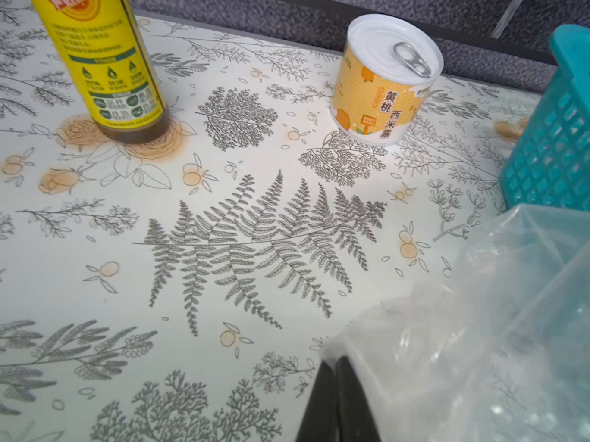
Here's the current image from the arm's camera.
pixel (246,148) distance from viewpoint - 8.7 inches
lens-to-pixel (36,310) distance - 6.4 inches
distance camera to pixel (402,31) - 8.2 inches
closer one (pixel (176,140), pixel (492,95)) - pixel (176,140)
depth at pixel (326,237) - 7.7 inches
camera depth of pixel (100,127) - 7.9 inches
